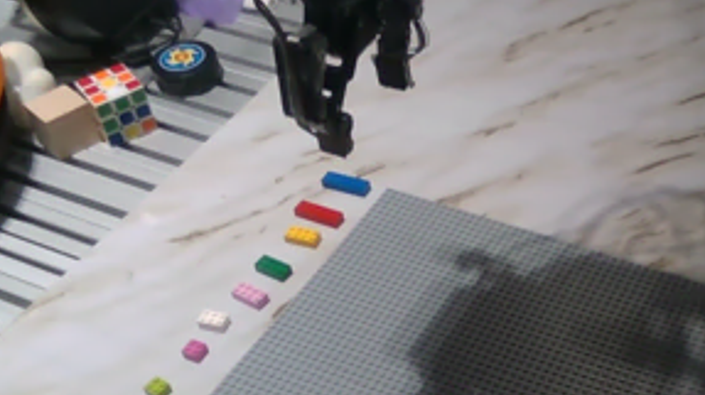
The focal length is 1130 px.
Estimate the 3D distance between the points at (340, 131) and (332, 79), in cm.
3.9
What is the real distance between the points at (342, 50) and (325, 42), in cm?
1.9
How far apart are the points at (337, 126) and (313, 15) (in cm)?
8.0
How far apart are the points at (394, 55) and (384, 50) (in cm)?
0.9
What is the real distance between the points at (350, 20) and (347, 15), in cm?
0.4
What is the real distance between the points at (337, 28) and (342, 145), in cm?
8.7
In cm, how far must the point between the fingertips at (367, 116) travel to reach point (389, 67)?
4.5
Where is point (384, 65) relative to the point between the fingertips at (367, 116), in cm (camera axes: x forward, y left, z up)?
1.5, -1.1, 4.2
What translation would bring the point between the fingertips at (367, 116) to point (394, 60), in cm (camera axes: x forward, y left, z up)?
0.7, -1.9, 4.4
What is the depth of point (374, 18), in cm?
78.7
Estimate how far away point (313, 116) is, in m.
0.756
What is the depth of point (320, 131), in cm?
79.1
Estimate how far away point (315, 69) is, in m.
0.739
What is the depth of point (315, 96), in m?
0.749
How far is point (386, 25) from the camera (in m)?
0.800
